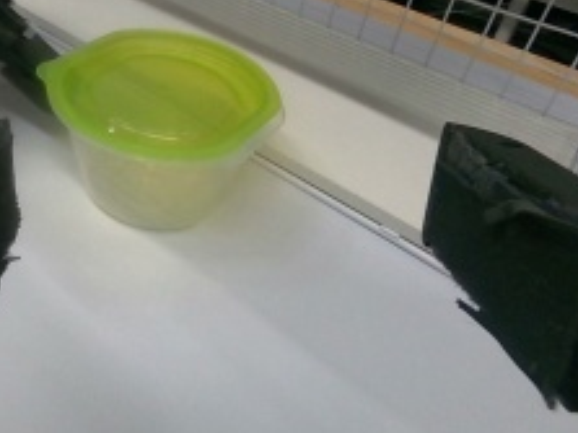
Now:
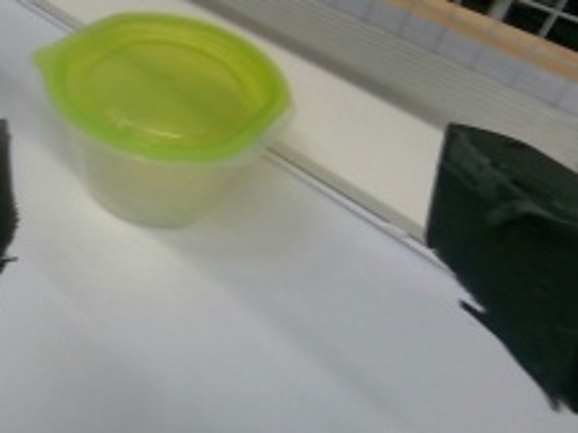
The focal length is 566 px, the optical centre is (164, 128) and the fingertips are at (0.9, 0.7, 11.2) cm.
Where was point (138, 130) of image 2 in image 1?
[135, 134]
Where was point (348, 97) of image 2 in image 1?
[342, 108]
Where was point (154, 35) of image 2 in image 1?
[152, 49]
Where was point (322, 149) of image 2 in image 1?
[318, 157]
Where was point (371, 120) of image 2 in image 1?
[365, 129]
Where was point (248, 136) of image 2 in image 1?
[239, 138]
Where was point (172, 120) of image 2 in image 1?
[168, 125]
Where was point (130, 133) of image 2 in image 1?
[128, 137]
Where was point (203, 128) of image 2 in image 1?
[197, 131]
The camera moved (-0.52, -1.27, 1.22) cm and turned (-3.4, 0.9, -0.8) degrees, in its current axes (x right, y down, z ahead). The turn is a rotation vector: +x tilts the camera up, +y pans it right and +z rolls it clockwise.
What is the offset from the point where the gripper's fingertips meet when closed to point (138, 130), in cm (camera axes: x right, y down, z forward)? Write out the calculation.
Same point in image 1: (135, 134)
Lens distortion: small
Without the rotation = (135, 134) rotated by (3.4, -0.9, 0.8) degrees = (126, 100)
Parallax in y = 100 - 130 = -30 px
Pixels from centre = 100 - 128 = -28 px
Depth = (focal length · move down - pixels from centre · move ahead) / parallax = (566 · (-1.27) - (-28) · 1.22) / (-30) = (-718.82 - (-34.16)) / (-30) = -684.66 / (-30) = 22.8 cm
Right of the camera = (x - centre x) · depth / focal length = (138 - 164) · 22.8 / 566 = -1.0 cm
Down from the camera = (y - centre y) · depth / focal length = (130 - 128) · 22.8 / 566 = 0.1 cm
Offset = (right, down, depth) - fingertips = (-1.0, 0.1, 22.8) - (0.9, 0.7, 11.2) = (-1.9, -0.6, 11.6) cm
If I closed now, would that point be between the fingertips? no
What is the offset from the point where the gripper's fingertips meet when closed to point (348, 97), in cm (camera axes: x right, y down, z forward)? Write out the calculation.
Same point in image 1: (342, 108)
Lens distortion: small
Without the rotation = (342, 108) rotated by (3.4, -0.9, 0.8) degrees = (333, 77)
Parallax in y = 77 - 97 = -20 px
Pixels from centre = 77 - 128 = -51 px
Depth = (focal length · move down - pixels from centre · move ahead) / parallax = (566 · (-1.27) - (-51) · 1.22) / (-20) = (-718.82 - (-62.22)) / (-20) = -656.6 / (-20) = 32.8 cm
Right of the camera = (x - centre x) · depth / focal length = (348 - 164) · 32.8 / 566 = 10.7 cm
Down from the camera = (y - centre y) · depth / focal length = (97 - 128) · 32.8 / 566 = -1.8 cm
Offset = (right, down, depth) - fingertips = (10.7, -1.8, 32.8) - (0.9, 0.7, 11.2) = (9.8, -2.5, 21.6) cm
If I closed now, would that point be between the fingertips? no
